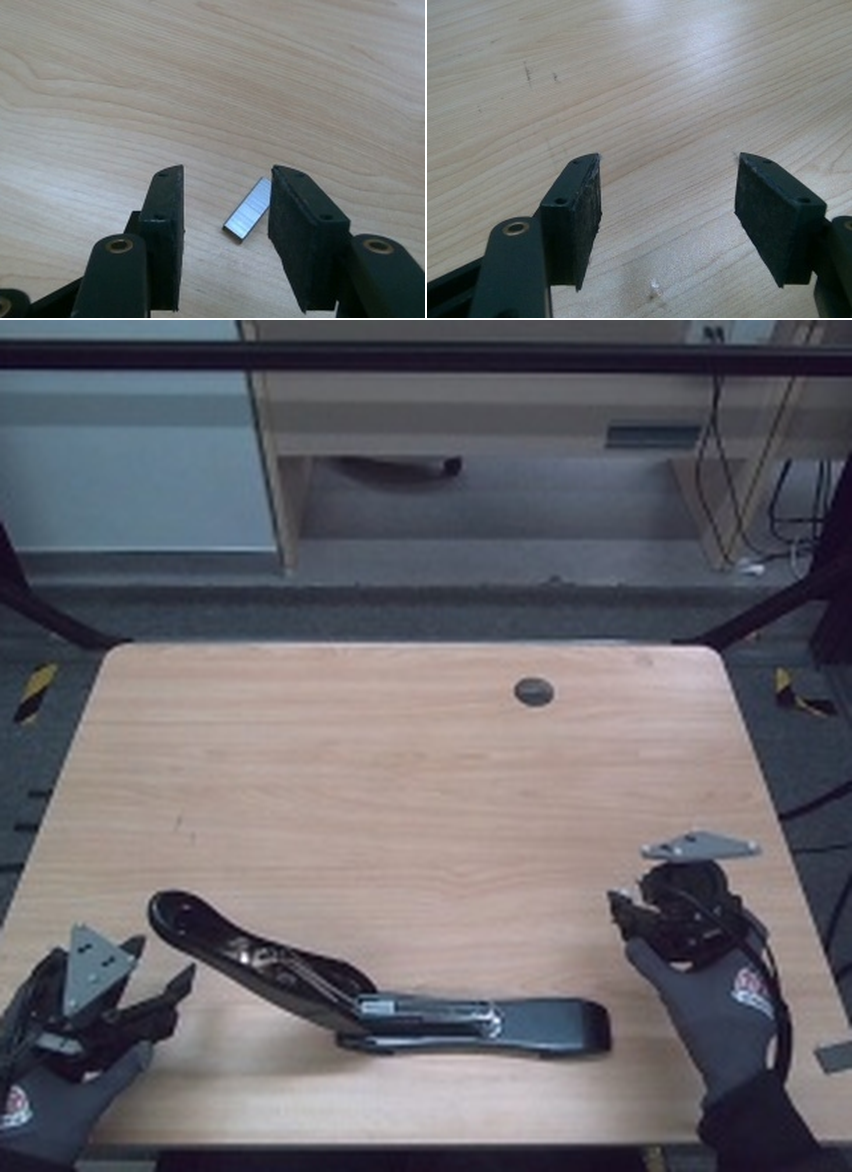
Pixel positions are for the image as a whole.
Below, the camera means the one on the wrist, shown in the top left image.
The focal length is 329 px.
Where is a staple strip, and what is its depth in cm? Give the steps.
Pixel: (247, 210)
Opposite edges: (243, 201), (262, 216)
Apparent span = sqrt((262 - 243)**2 + (216 - 201)**2) = 24 px
True span ~ 1.2 cm
Depth = focal length * true span / apparent span = 329 * 1.2 / 24 = 16.4 cm
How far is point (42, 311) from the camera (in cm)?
6.1
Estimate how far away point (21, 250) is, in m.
0.168
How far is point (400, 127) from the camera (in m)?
0.202
